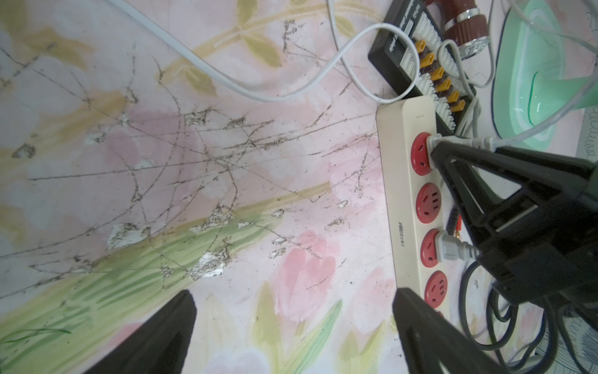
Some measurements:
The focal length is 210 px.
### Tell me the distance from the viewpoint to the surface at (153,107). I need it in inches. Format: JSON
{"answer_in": 4.8}

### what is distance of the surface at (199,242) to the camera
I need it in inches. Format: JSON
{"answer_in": 5.5}

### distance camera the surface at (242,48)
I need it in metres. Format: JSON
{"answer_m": 0.143}

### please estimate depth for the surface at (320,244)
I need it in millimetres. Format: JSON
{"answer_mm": 185}

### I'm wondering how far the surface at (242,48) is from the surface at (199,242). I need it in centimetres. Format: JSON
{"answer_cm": 12.6}

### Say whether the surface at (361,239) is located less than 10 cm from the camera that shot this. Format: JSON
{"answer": false}

